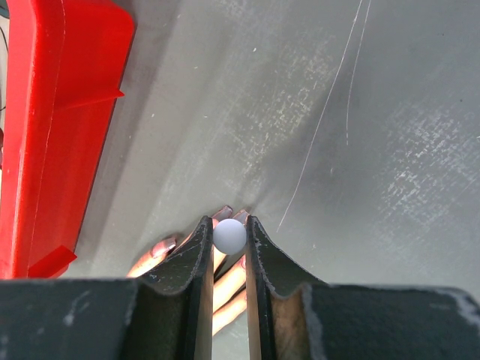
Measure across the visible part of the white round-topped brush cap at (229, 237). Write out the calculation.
Actual size ≈ 1.7 cm
Opposite edges: (229, 218), (229, 256)
Size in the image = 256 - 218 = 38 px
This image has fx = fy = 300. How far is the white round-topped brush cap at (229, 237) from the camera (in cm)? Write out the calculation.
Depth = focal length × actual size / size in the image = 300 × 1.7 / 38 = 13.4 cm
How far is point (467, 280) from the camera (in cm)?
16.1
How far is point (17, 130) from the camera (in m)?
0.130
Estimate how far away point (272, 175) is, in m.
0.180
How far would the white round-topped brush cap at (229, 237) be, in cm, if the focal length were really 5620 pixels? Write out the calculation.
Depth = focal length × actual size / size in the image = 5620 × 1.7 / 38 = 251.4 cm
